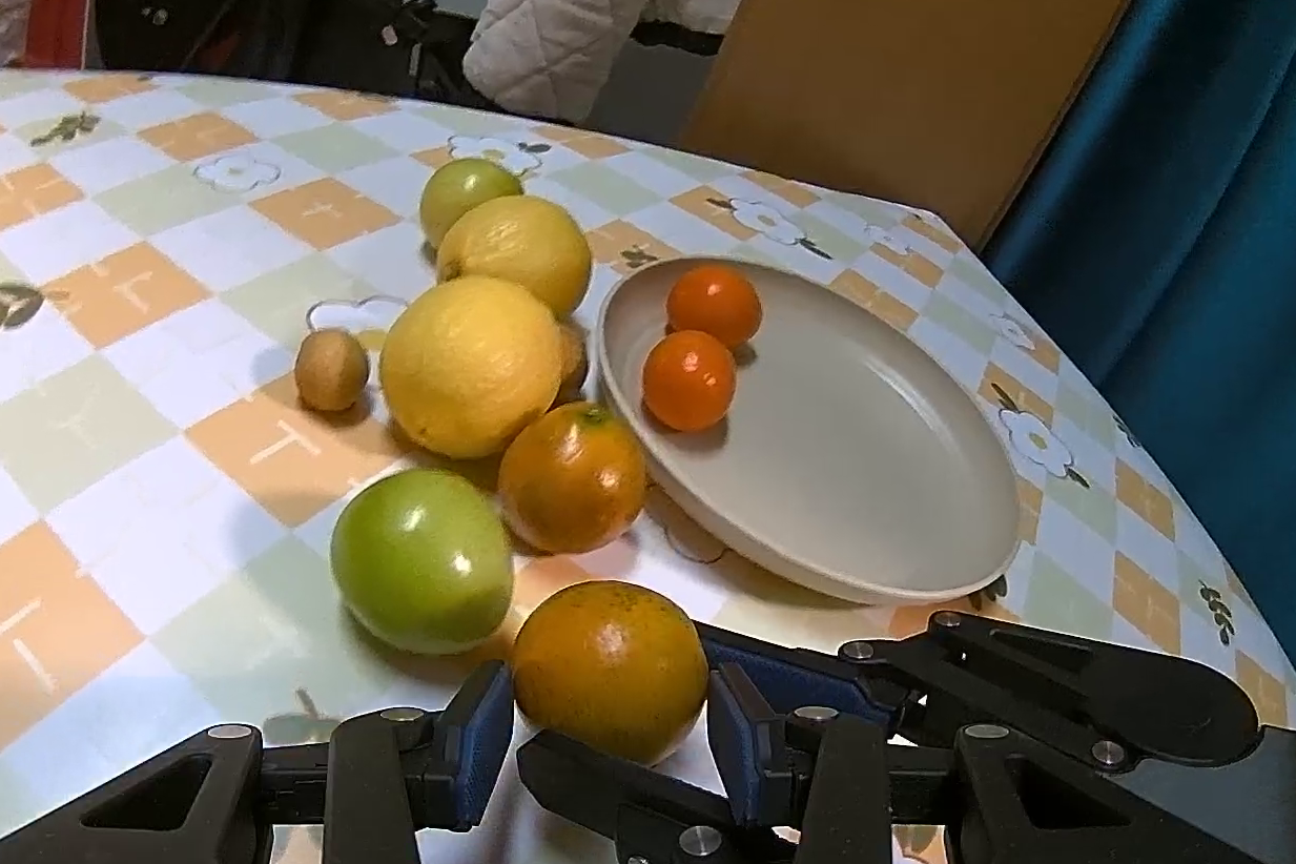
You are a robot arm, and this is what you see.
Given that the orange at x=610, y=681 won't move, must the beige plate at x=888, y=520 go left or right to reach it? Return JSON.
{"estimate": "left"}

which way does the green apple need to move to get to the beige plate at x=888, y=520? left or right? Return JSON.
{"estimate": "right"}

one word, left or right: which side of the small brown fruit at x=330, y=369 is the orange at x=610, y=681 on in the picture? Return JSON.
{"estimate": "right"}

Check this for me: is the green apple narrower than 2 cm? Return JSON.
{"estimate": false}

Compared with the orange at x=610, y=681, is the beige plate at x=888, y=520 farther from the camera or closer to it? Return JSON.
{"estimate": "farther"}

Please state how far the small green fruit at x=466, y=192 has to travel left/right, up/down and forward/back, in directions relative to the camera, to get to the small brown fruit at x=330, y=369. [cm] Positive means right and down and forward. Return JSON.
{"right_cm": -2.9, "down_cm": 8.6, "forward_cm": -7.0}

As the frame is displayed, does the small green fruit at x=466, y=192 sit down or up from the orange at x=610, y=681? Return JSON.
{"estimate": "up"}

